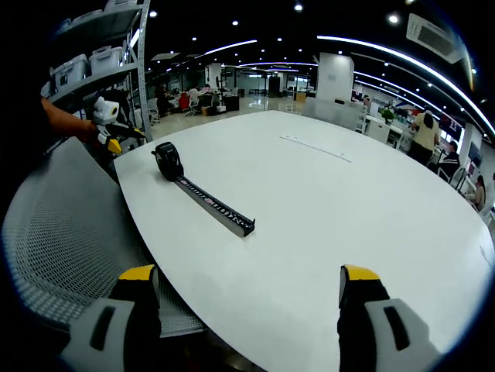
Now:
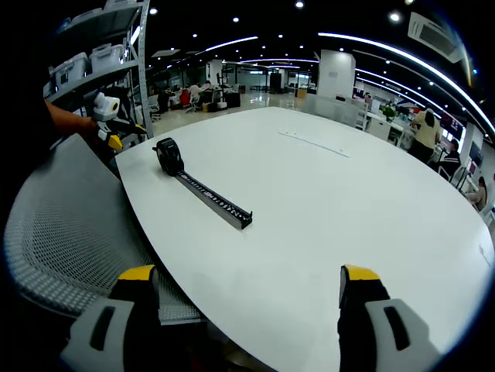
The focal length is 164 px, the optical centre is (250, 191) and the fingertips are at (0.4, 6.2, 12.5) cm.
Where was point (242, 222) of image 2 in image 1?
[244, 229]
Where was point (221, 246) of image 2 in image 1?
[223, 254]
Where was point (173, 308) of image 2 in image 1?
[174, 319]
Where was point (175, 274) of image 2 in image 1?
[175, 284]
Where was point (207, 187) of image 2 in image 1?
[208, 193]
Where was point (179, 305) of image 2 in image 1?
[180, 316]
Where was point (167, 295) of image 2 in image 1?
[168, 305]
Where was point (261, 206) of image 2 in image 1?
[263, 212]
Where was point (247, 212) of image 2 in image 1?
[250, 220]
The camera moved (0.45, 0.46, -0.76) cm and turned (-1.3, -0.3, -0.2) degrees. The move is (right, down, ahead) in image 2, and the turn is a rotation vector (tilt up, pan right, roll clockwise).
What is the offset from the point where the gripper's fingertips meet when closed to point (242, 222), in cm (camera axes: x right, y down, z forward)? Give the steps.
Match in image 1: (244, 229)
Lens distortion: small
With the camera's turn undone = (244, 229) rotated by (1.3, 0.3, 0.2) degrees = (245, 225)
Shift in x = 245 - 242 = 3 px, too small to triangulate
Estimated depth ≈ 25.2 cm
Right of the camera = (x - centre x) × depth / focal length = (242 - 250) × 25.2 / 164 = -1.2 cm
Down from the camera = (y - centre y) × depth / focal length = (222 - 191) × 25.2 / 164 = 4.8 cm
Offset = (right, down, depth) - fingertips = (-1.2, 4.8, 25.2) - (0.4, 6.2, 12.5) = (-1.6, -1.4, 12.7) cm
Would the fingertips close on that exact spot? no
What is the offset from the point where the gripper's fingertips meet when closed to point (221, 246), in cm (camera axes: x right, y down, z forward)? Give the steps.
Match in image 1: (223, 254)
Lens distortion: small
With the camera's turn undone = (223, 254) rotated by (1.3, 0.3, 0.2) degrees = (224, 250)
Shift in y = 250 - 246 = 4 px, too small to triangulate
Estimated depth ≈ 23.1 cm
Right of the camera ≈ -4.3 cm
Down from the camera ≈ 8.0 cm
Offset = (right, down, depth) - fingertips = (-4.3, 8.0, 23.1) - (0.4, 6.2, 12.5) = (-4.7, 1.8, 10.6) cm
Would the fingertips close on that exact spot? no
